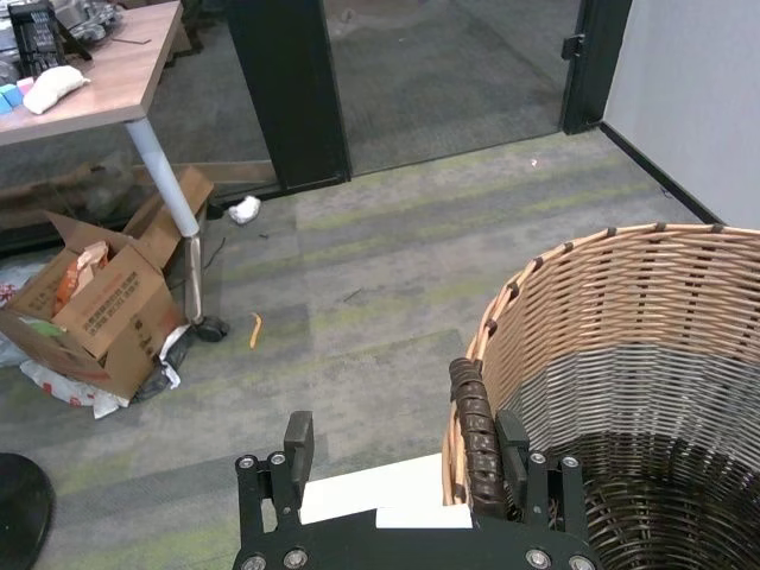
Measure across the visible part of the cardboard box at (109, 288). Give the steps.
Actual size ≈ 38.1 cm
Endpoints: (52, 260), (180, 323)
Size in the image = √((180 - 52)² + (323 - 260)²) = 143 px
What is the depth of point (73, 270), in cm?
124.0
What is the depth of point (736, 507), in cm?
39.9
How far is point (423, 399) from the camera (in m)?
1.18
